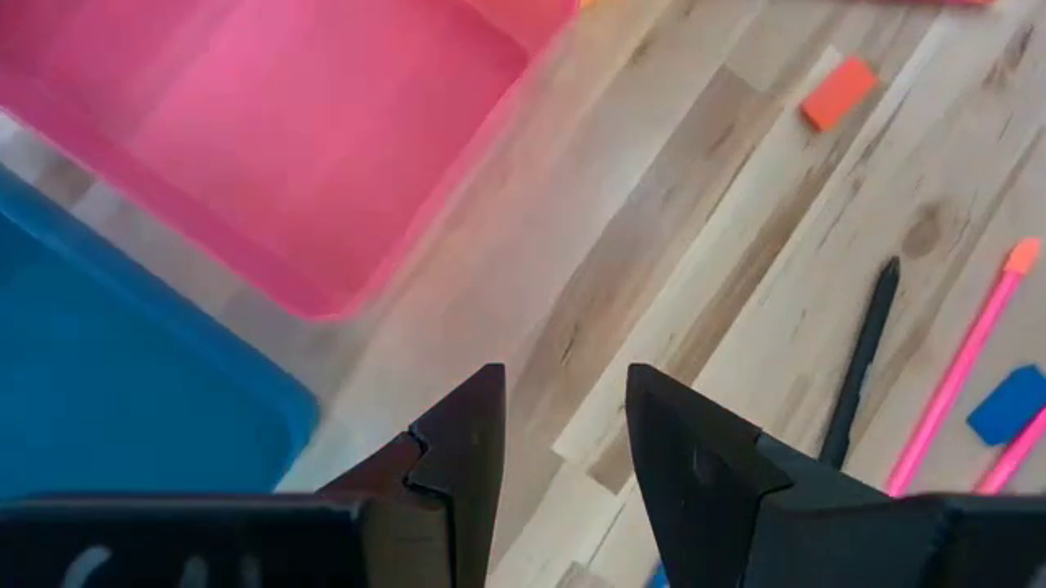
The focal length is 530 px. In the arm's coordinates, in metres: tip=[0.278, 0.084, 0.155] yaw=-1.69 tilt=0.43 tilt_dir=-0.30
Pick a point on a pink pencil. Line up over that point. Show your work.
Pink pencil: at (1007, 288)
Going straight down, the gripper lands at: (520, 358)
Gap right in the picture ≈ 0.280 m
Gap up in the picture ≈ 0.040 m
Picture right, in the arm's axes = (cos(yaw), sin(yaw)) = (cos(-1.69), sin(-1.69)) = (-0.119, -0.993)
Picture up, in the arm's axes = (-sin(yaw), cos(yaw)) = (0.993, -0.119)
Move = gap right × picture right + gap up × picture up = 0.280 × (-0.119, -0.993) + 0.040 × (0.993, -0.119) = (0.006, -0.283) m
Goal = tip + move = (0.278, 0.084) + (0.006, -0.283) = (0.284, -0.199) m
Length of the move = √(0.006² + (-0.283)²) = 0.283 m
Lined up before the move (within 0.02 m)? 0.283 ≥ 0.02, so no
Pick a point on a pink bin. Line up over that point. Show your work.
Pink bin: at (285, 120)
Going straight down, the gripper lands at: (520, 358)
Gap right in the picture ≈ -0.121 m
Gap up in the picture ≈ 0.122 m
Picture right, in the arm's axes = (cos(yaw), sin(yaw)) = (cos(-1.69), sin(-1.69)) = (-0.119, -0.993)
Picture up, in the arm's axes = (-sin(yaw), cos(yaw)) = (0.993, -0.119)
Move = gap right × picture right + gap up × picture up = -0.121 × (-0.119, -0.993) + 0.122 × (0.993, -0.119) = (0.136, 0.106) m
Goal = tip + move = (0.278, 0.084) + (0.136, 0.106) = (0.414, 0.190) m
Length of the move = √(0.136² + 0.106²) = 0.172 m
Lined up before the move (within 0.02 m)? 0.172 ≥ 0.02, so no
